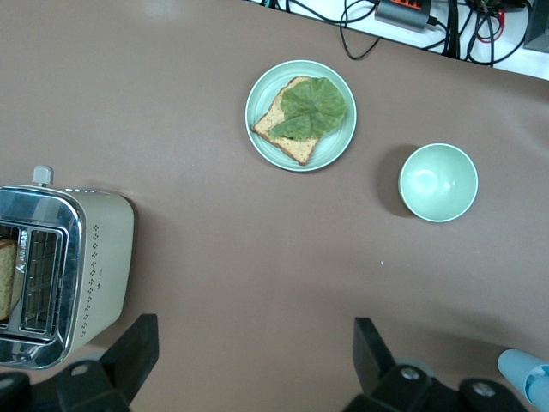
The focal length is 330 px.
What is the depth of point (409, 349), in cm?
62.8
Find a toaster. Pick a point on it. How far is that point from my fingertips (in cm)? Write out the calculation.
Where the fingertips would meet: pixel (256, 335), depth ≈ 16.4 cm
Toaster: pixel (69, 236), depth ≈ 44.7 cm
Forward = object depth - fingertip depth = 44.7 - 16.4 = 28.3 cm
Right of the fingertips ≈ -27.0 cm
Down from the fingertips ≈ -2.6 cm
Total distance = sqrt(forward^2 + right^2 + down^2) = sqrt(28.3^2 + (-27.0)^2 + (-2.6)^2) = 39.2 cm
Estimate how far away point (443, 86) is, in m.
0.616
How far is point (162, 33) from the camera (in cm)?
61.6
